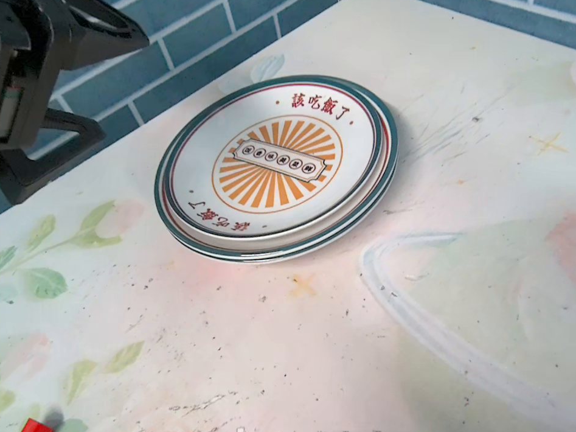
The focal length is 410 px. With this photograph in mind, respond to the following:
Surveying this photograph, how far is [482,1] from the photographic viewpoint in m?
0.487

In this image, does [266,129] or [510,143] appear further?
[266,129]

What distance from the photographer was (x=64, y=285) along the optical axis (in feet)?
1.140

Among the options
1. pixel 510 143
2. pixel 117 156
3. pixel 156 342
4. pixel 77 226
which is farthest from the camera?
pixel 117 156

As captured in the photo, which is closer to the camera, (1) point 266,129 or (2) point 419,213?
(2) point 419,213

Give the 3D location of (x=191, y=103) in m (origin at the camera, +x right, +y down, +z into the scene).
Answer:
(-0.107, -0.114, 0.488)

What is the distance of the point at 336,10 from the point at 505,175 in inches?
13.14

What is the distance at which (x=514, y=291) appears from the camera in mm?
252

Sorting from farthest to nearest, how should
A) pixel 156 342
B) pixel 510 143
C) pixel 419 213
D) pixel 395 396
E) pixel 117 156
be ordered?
pixel 117 156 > pixel 510 143 > pixel 419 213 > pixel 156 342 > pixel 395 396

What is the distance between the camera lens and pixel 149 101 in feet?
1.749

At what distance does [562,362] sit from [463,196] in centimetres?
13.3

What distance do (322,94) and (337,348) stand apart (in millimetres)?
230

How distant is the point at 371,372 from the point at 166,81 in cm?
43.0

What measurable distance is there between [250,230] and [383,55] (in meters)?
0.264

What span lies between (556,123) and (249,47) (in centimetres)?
38.8

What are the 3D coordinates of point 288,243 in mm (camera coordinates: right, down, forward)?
(1, 20, 288)

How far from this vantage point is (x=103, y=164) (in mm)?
450

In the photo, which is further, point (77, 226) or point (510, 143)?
point (77, 226)

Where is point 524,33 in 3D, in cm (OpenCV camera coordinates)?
(23.7, -16.8, 42.8)

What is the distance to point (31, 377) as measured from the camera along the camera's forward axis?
0.963ft

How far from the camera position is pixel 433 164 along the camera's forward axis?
34.3 cm

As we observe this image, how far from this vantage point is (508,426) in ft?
0.663

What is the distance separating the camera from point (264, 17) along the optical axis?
57.8 centimetres
